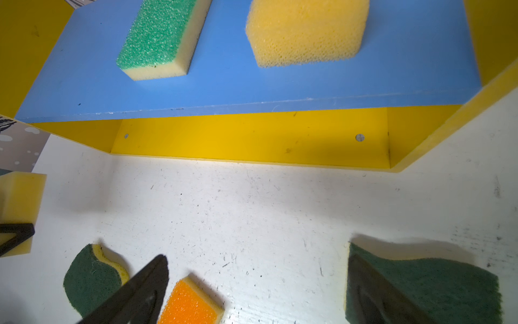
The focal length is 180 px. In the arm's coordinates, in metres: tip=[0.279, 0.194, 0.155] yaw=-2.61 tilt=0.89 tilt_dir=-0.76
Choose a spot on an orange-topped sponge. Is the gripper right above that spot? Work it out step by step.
Orange-topped sponge: pixel (189, 307)
Spot straight below the gripper: (294, 247)
Gap right in the picture ≈ -0.128 m
Gap up in the picture ≈ -0.063 m
Picture right, in the arm's axes = (cos(yaw), sin(yaw)) = (cos(-2.61), sin(-2.61)) = (-0.862, -0.507)
Picture up, in the arm's axes = (-sin(yaw), cos(yaw)) = (0.507, -0.862)
Move = gap right * picture right + gap up * picture up = -0.128 * (-0.862, -0.507) + (-0.063) * (0.507, -0.862) = (0.078, 0.119) m
Target = tip + move = (0.279, 0.194) + (0.078, 0.119) = (0.357, 0.313) m
Length of the move = sqrt(0.078^2 + 0.119^2) = 0.142 m
Lined up (within 0.02 m)? 0.142 >= 0.02, so no
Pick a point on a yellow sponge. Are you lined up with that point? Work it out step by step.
Yellow sponge: pixel (297, 31)
Spot straight below the gripper: (294, 247)
Gap right in the picture ≈ 0.034 m
Gap up in the picture ≈ 0.117 m
Picture right, in the arm's axes = (cos(yaw), sin(yaw)) = (cos(-2.61), sin(-2.61)) = (-0.862, -0.507)
Picture up, in the arm's axes = (-sin(yaw), cos(yaw)) = (0.507, -0.862)
Move = gap right * picture right + gap up * picture up = 0.034 * (-0.862, -0.507) + 0.117 * (0.507, -0.862) = (0.030, -0.118) m
Target = tip + move = (0.279, 0.194) + (0.030, -0.118) = (0.309, 0.076) m
Length of the move = sqrt(0.030^2 + (-0.118)^2) = 0.122 m
Lined up (within 0.02 m)? 0.122 >= 0.02, so no
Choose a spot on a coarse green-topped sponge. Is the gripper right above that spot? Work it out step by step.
Coarse green-topped sponge: pixel (155, 55)
Spot straight below the gripper: (294, 247)
Gap right in the picture ≈ -0.083 m
Gap up in the picture ≈ 0.145 m
Picture right, in the arm's axes = (cos(yaw), sin(yaw)) = (cos(-2.61), sin(-2.61)) = (-0.862, -0.507)
Picture up, in the arm's axes = (-sin(yaw), cos(yaw)) = (0.507, -0.862)
Move = gap right * picture right + gap up * picture up = -0.083 * (-0.862, -0.507) + 0.145 * (0.507, -0.862) = (0.145, -0.083) m
Target = tip + move = (0.279, 0.194) + (0.145, -0.083) = (0.424, 0.111) m
Length of the move = sqrt(0.145^2 + (-0.083)^2) = 0.167 m
Lined up (within 0.02 m)? 0.167 >= 0.02, so no
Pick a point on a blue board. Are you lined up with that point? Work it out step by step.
Blue board: pixel (412, 65)
Spot straight below the gripper: (294, 247)
Gap right in the picture ≈ 0.093 m
Gap up in the picture ≈ 0.095 m
Picture right, in the arm's axes = (cos(yaw), sin(yaw)) = (cos(-2.61), sin(-2.61)) = (-0.862, -0.507)
Picture up, in the arm's axes = (-sin(yaw), cos(yaw)) = (0.507, -0.862)
Move = gap right * picture right + gap up * picture up = 0.093 * (-0.862, -0.507) + 0.095 * (0.507, -0.862) = (-0.032, -0.129) m
Target = tip + move = (0.279, 0.194) + (-0.032, -0.129) = (0.247, 0.065) m
Length of the move = sqrt((-0.032)^2 + (-0.129)^2) = 0.133 m
Lined up (within 0.02 m)? 0.133 >= 0.02, so no
